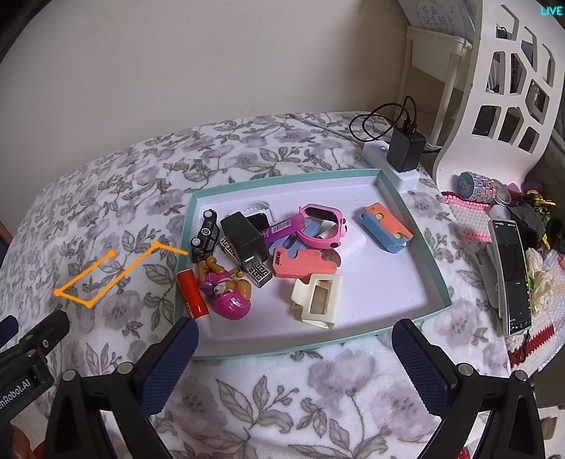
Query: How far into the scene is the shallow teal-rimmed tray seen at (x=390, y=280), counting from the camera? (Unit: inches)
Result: The shallow teal-rimmed tray seen at (x=390, y=280) sits 9.7 inches from the camera.
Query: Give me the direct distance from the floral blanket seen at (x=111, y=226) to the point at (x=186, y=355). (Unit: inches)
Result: Straight-line distance, the floral blanket seen at (x=111, y=226) to the point at (x=186, y=355): 15.0 inches.
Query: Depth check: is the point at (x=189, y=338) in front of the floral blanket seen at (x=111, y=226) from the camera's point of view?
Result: yes
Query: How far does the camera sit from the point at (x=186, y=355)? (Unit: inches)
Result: Measured from the camera, the point at (x=186, y=355) is 3.4 inches away.
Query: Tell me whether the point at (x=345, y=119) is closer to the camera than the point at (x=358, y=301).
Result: no
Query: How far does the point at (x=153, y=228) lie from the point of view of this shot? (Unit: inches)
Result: In camera coordinates, the point at (x=153, y=228) has a depth of 13.0 inches.
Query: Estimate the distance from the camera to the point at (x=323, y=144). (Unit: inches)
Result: Seen from the camera, the point at (x=323, y=144) lies at a depth of 17.1 inches.
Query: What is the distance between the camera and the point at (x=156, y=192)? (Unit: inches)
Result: From the viewpoint of this photo, the point at (x=156, y=192) is 15.2 inches away.
